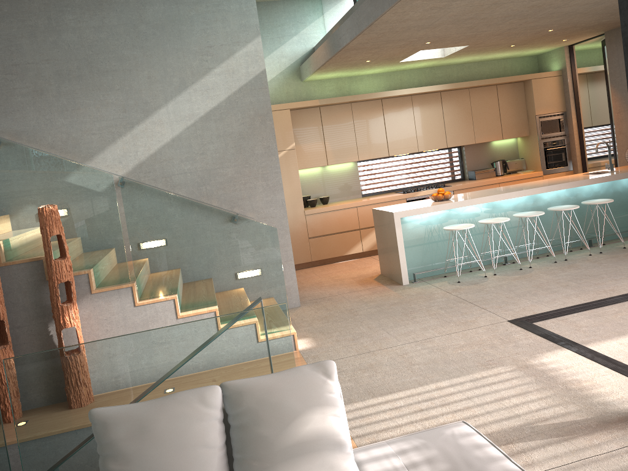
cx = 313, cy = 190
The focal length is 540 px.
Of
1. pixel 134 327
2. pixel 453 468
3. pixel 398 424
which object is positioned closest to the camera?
pixel 453 468

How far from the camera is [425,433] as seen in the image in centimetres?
246

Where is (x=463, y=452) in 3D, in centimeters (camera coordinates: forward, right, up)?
(224, 62, -109)

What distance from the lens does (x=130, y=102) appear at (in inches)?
230

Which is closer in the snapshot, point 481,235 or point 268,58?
point 481,235

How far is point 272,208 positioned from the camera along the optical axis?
245 inches

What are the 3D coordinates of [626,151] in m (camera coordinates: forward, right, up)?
(7.80, 4.50, 0.56)

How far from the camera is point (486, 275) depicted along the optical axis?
255 inches

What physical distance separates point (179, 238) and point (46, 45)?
269 centimetres

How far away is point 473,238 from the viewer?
696 cm

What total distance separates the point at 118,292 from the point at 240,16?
3.29m

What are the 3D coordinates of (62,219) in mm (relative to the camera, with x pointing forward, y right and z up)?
(4492, -2082, -247)

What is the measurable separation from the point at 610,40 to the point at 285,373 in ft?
26.6

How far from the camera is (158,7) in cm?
588

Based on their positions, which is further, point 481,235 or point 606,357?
point 481,235

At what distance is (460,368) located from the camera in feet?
13.1

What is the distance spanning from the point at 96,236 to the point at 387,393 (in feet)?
8.76

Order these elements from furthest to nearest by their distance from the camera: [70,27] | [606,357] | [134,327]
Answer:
1. [70,27]
2. [134,327]
3. [606,357]

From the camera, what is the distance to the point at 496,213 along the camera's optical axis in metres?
7.02

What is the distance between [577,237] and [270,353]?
19.4 ft

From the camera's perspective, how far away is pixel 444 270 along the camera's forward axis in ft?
22.6

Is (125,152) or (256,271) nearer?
(256,271)

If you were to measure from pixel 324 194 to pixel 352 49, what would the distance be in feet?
9.78
